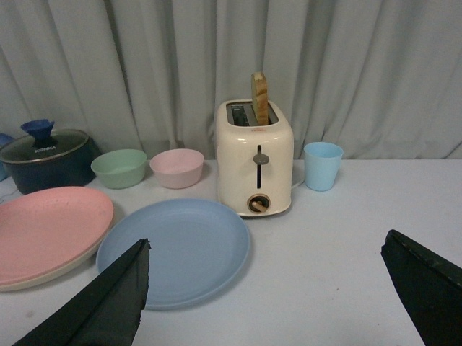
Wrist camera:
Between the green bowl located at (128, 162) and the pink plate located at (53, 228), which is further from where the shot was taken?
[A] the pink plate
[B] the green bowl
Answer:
[B] the green bowl
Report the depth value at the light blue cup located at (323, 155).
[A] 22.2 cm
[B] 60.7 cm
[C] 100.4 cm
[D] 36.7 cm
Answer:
[B] 60.7 cm
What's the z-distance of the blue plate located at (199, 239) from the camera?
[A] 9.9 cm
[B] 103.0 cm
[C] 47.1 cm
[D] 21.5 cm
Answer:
[C] 47.1 cm
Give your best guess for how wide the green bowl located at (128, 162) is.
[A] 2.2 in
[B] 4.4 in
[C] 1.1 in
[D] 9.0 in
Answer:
[B] 4.4 in
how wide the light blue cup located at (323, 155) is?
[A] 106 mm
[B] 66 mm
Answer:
[B] 66 mm
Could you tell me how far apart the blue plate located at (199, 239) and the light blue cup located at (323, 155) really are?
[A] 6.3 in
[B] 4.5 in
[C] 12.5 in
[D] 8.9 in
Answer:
[C] 12.5 in
